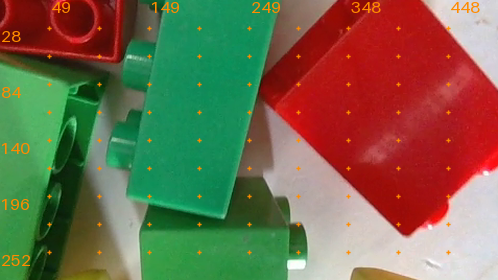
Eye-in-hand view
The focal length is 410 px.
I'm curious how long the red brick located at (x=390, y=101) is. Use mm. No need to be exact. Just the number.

46

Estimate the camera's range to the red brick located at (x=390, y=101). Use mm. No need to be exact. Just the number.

74

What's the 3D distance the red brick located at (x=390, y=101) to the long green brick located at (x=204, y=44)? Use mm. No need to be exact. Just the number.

35

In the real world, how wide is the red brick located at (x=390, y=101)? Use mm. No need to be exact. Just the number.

31

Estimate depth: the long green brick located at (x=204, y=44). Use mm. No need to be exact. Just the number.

70

